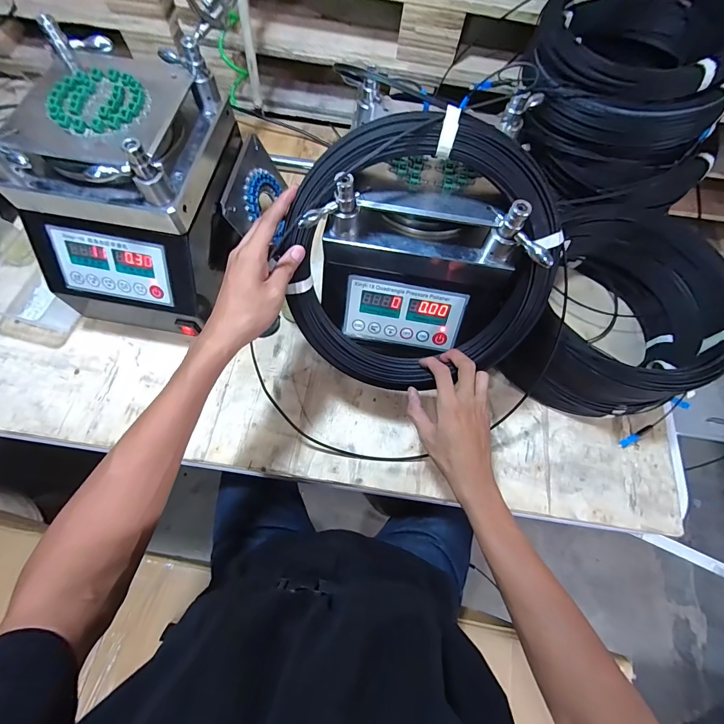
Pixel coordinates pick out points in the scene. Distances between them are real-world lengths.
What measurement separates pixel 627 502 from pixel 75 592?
676 millimetres

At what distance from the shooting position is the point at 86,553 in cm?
28.9

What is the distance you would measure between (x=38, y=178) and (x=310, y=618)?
55.7 cm

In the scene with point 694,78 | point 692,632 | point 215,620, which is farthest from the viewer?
point 692,632

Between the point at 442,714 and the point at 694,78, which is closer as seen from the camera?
the point at 442,714

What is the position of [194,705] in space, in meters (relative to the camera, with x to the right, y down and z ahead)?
(-0.093, 0.190, 0.199)

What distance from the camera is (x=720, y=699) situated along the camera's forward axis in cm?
109.9

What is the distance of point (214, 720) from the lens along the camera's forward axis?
192 millimetres

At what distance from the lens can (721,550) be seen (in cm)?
122.7

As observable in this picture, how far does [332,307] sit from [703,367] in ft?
1.566

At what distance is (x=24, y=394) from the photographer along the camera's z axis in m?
0.560

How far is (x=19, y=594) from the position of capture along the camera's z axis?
0.267 metres

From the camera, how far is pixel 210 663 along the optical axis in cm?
22.9

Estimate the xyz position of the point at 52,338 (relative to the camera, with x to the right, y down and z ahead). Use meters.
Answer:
(-0.519, -0.039, 0.602)

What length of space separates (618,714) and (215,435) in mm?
539

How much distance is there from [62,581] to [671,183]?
0.919 meters

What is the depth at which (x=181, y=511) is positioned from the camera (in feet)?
4.015

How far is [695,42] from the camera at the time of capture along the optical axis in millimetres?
561

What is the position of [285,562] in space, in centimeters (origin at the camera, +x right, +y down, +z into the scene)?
(-9.6, 25.2, 45.3)

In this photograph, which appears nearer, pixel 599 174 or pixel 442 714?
pixel 442 714

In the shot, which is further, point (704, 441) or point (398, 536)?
point (704, 441)

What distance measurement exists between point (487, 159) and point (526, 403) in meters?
0.386

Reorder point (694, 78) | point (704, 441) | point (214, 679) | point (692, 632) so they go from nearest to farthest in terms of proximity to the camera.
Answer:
point (214, 679) < point (694, 78) < point (692, 632) < point (704, 441)
